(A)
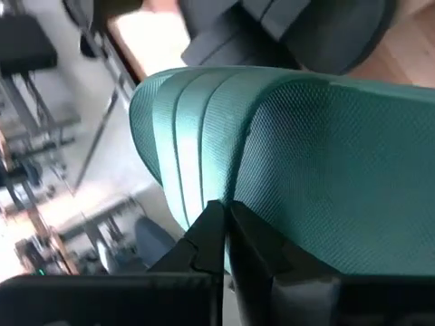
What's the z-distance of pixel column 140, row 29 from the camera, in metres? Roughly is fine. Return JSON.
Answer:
{"estimate_m": 0.5}
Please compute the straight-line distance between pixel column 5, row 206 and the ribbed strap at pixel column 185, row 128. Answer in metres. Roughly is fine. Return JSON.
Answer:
{"estimate_m": 4.0}
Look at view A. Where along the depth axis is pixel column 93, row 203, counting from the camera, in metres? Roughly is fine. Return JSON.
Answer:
{"estimate_m": 3.8}
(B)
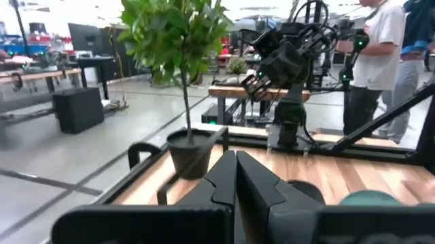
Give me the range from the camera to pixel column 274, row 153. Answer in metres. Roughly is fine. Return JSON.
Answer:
{"estimate_m": 0.7}
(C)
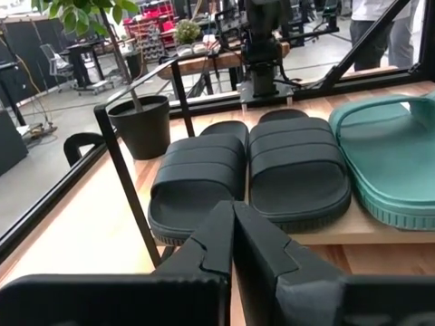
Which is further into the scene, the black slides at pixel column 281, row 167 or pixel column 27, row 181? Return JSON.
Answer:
{"estimate": "pixel column 27, row 181"}
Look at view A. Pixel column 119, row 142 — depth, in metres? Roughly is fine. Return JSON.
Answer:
{"estimate_m": 2.9}
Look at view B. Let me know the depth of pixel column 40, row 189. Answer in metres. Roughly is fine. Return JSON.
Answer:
{"estimate_m": 2.0}
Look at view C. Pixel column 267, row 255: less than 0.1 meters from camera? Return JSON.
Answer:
{"estimate": true}
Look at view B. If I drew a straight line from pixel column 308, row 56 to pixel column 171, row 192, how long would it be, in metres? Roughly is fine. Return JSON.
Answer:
{"estimate_m": 0.4}
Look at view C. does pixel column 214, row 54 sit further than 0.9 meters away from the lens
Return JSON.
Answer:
{"estimate": true}
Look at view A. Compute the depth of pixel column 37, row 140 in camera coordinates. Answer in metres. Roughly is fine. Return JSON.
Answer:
{"estimate_m": 3.6}
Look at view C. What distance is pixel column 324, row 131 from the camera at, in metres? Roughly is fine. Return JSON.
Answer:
{"estimate_m": 0.3}
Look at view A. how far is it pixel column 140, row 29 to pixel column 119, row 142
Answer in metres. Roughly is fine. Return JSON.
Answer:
{"estimate_m": 2.5}
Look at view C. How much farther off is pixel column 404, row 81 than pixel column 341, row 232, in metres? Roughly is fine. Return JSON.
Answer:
{"estimate_m": 0.4}
